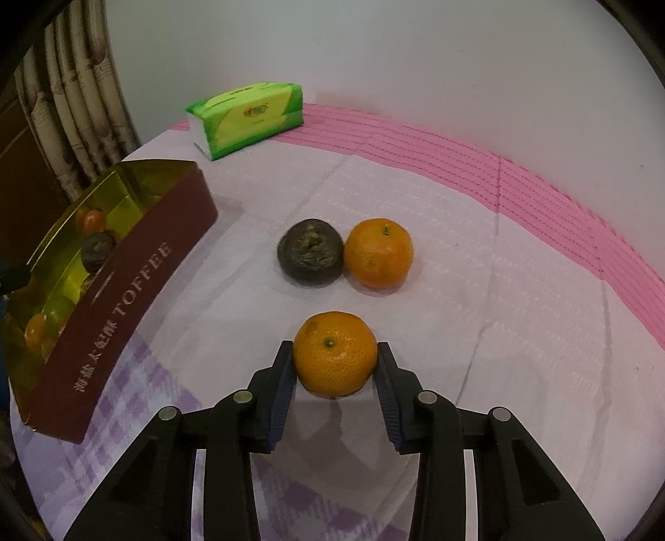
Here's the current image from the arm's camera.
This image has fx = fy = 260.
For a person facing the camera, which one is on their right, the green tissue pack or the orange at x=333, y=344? the green tissue pack
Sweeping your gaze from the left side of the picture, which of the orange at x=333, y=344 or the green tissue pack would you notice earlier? the green tissue pack
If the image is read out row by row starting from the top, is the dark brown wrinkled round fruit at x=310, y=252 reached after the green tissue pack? yes
